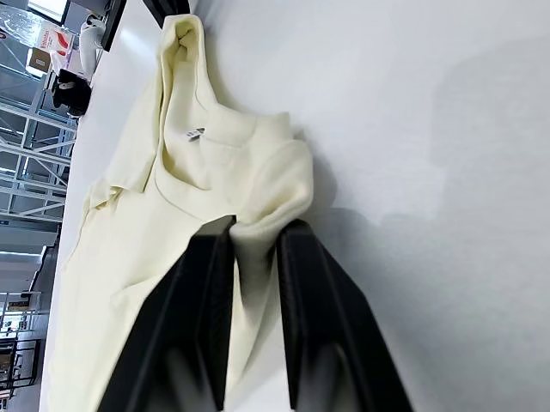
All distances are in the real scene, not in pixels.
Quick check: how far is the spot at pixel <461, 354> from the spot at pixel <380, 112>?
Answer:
approx. 3.1 inches
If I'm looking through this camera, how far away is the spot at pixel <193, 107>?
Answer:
approx. 7.6 inches
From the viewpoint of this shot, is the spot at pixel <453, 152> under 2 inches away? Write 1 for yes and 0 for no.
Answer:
0
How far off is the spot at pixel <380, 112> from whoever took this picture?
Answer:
approx. 3.6 inches
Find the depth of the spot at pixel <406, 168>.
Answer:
approx. 3.3 inches
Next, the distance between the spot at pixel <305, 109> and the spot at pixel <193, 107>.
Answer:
approx. 4.3 inches
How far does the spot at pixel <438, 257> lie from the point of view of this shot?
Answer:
approx. 2.9 inches
